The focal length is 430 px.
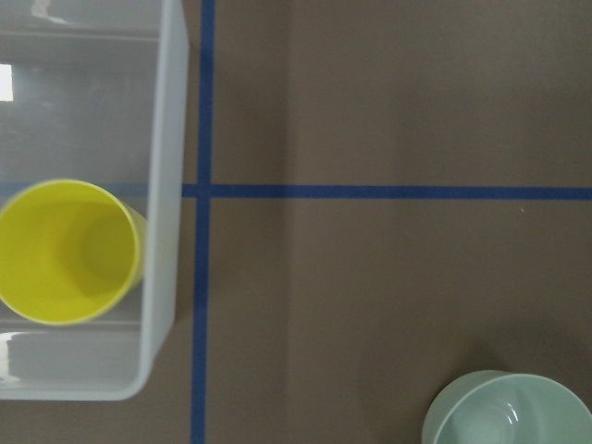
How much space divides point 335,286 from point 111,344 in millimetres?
158

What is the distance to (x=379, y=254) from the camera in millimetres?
320

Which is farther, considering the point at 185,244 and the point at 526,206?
the point at 526,206

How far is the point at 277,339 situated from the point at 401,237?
0.388 ft

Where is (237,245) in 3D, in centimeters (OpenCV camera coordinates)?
(-4.3, 1.5, 31.2)

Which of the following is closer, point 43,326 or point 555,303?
point 43,326

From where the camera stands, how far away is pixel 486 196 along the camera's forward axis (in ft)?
1.074

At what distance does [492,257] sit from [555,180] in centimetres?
7.8

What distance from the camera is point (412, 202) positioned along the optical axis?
323 mm

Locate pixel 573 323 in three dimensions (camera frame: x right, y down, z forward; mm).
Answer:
(214, 76, 331)

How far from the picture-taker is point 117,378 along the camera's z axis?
0.226 meters

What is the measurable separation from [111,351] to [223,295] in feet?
0.264

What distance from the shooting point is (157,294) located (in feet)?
0.756

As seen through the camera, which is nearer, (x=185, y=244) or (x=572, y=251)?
(x=185, y=244)

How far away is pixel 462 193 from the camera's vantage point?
0.326 m

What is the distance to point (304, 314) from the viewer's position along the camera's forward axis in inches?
12.37

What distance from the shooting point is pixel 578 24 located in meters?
0.337

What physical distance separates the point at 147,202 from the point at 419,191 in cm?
20.0

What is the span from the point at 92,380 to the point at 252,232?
0.139 metres

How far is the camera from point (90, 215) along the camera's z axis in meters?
0.287

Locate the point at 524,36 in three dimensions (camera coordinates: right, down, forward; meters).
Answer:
(0.177, -0.146, 0.333)
